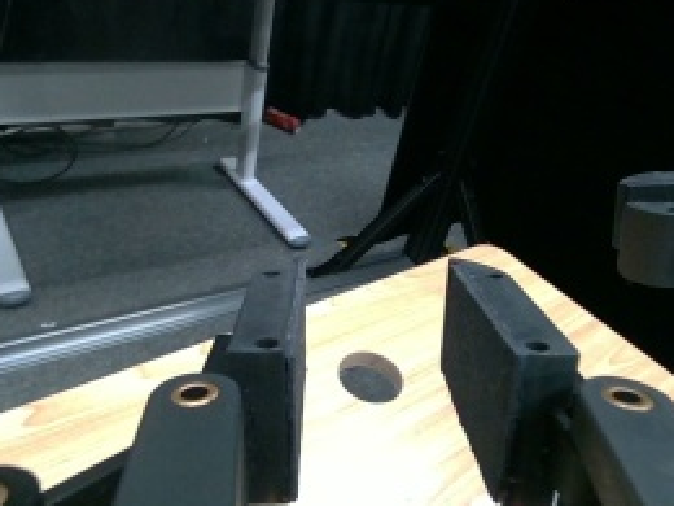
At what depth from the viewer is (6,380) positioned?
1.058 metres

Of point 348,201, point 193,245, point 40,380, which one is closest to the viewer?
point 40,380

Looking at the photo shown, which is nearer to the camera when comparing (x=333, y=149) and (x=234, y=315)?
(x=234, y=315)

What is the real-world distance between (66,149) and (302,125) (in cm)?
93.3

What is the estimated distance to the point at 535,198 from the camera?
1.411 meters

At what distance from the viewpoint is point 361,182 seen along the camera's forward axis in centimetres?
204.2

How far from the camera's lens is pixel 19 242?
138.1cm

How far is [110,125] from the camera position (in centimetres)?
197.1

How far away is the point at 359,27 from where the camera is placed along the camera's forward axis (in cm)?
231.2

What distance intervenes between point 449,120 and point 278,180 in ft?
2.315

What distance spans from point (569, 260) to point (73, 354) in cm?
113.4

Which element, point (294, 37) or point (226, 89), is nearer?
point (226, 89)

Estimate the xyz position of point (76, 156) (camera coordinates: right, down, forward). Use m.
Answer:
(-0.826, -0.303, 1.766)

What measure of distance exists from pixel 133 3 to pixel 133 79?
1.333 ft

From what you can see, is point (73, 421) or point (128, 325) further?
point (128, 325)

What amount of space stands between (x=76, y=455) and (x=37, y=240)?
1.256 meters

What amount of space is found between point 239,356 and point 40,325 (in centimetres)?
128.0

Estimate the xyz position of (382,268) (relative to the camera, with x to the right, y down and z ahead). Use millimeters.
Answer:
(127, 45, 1616)

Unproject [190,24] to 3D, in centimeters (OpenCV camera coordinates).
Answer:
(-48.2, -74.7, 185.8)

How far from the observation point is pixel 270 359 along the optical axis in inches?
2.87

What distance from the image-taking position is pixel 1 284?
1.198m

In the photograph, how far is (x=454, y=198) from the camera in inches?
59.95

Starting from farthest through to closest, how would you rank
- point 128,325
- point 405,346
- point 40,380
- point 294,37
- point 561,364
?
point 294,37 → point 128,325 → point 40,380 → point 405,346 → point 561,364
